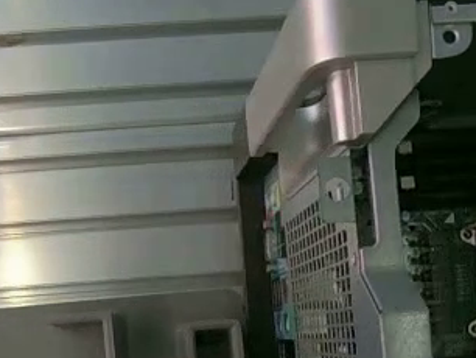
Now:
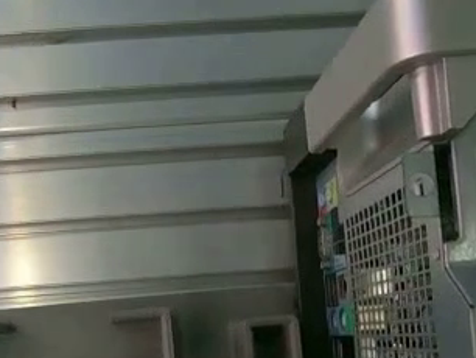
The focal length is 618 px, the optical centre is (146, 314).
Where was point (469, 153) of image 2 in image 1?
[385, 158]
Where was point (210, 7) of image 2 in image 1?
[160, 9]
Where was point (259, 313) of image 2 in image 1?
[201, 317]
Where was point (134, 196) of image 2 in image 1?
[83, 200]
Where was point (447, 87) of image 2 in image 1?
[359, 92]
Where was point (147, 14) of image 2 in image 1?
[96, 17]
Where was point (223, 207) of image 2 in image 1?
[172, 211]
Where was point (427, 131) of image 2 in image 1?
[341, 136]
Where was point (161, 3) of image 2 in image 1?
[110, 6]
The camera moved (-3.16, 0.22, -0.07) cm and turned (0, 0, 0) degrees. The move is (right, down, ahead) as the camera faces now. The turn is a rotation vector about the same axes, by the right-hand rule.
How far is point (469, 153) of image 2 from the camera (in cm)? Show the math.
In image 1: (385, 158)
Lens distortion: small
With the camera's turn undone = (385, 158) rotated by (0, 0, 0) degrees = (385, 158)
Disparity in x = 385 - 469 = -84 px
Pixels from centre = 385 - 146 = 239 px
Depth = (focal length × move right - pixels from centre × move ahead) / disparity = (618 × (-3.16) - 239 × (-0.07)) / (-84) = (-1952.88 - (-16.73)) / (-84) = -1936.15 / (-84) = 23.0 cm
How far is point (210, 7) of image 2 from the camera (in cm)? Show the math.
In image 1: (160, 9)
Lens distortion: small
With the camera's turn undone = (160, 9) rotated by (0, 0, 0) degrees = (160, 9)
Disparity in x = 160 - 210 = -50 px
Pixels from centre = 160 - 146 = 14 px
Depth = (focal length × move right - pixels from centre × move ahead) / disparity = (618 × (-3.16) - 14 × (-0.07)) / (-50) = (-1952.88 - (-0.98)) / (-50) = -1951.9 / (-50) = 39.0 cm
